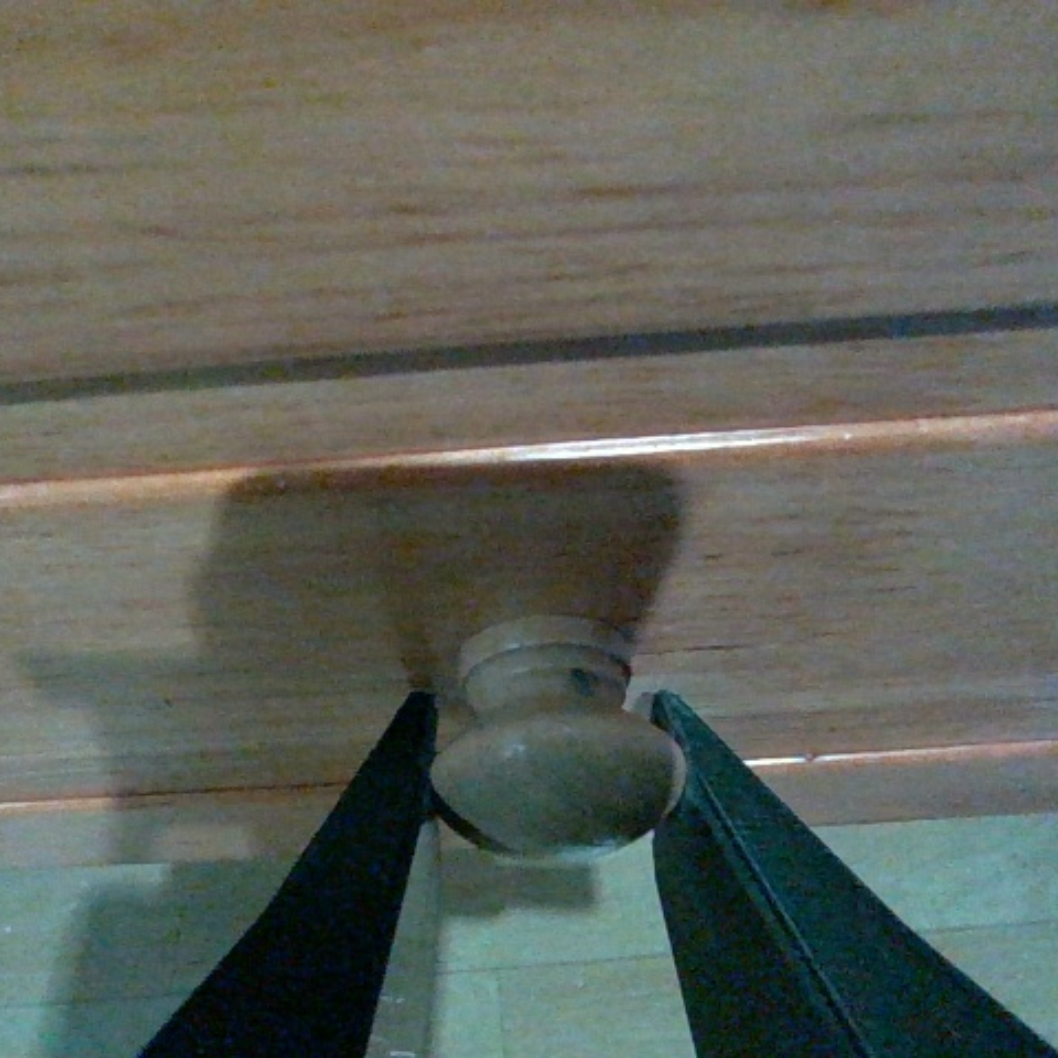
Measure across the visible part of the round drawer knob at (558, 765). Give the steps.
True span ≈ 2.3 cm
Edge pixels: (554, 860), (566, 618)
Span in pixels = √((566 − 554)² + (860 − 618)²) = 242 px
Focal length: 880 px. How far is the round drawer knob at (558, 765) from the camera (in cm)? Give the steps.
Depth = focal length × true span / span in pixels = 880 × 2.3 / 242 = 8.4 cm
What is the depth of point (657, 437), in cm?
6.8
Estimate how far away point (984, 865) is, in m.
0.387
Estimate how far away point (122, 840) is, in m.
0.140
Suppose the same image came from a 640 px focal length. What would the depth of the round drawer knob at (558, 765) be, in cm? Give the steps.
Depth = focal length × true span / span in pixels = 640 × 2.3 / 242 = 6.1 cm
